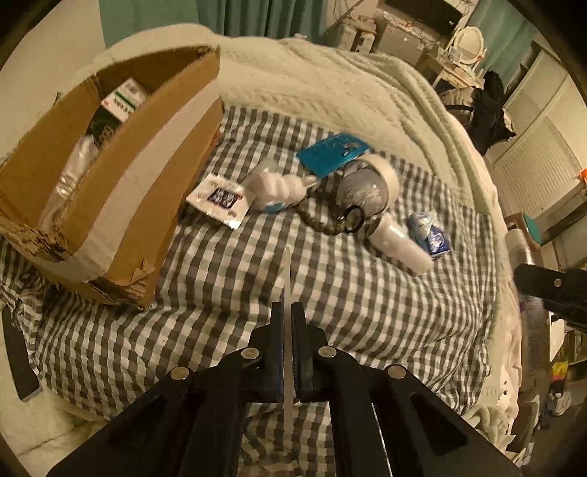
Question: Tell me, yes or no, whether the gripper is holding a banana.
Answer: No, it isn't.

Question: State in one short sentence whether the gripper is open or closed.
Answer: The gripper looks closed.

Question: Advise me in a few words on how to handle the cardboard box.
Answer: Keep it upright and support its base.

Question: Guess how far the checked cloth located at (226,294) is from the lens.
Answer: It's about 19.6cm away.

